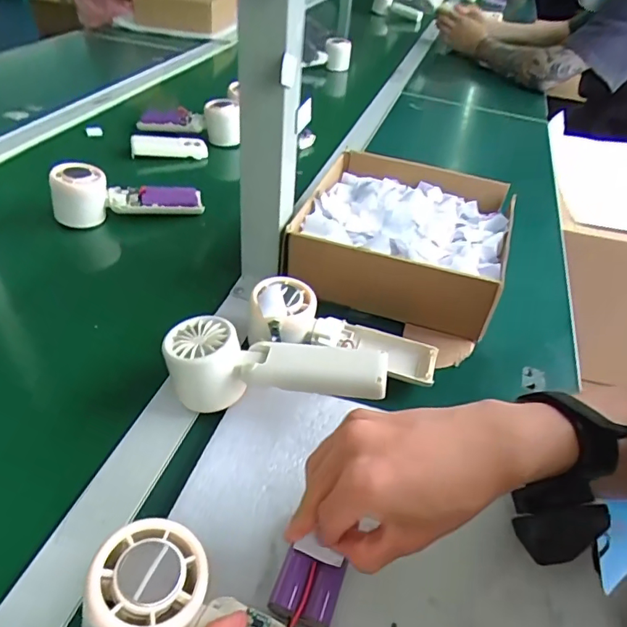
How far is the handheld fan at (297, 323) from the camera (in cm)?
42.5
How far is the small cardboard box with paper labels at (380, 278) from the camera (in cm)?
54.2
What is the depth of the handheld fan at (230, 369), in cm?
37.7
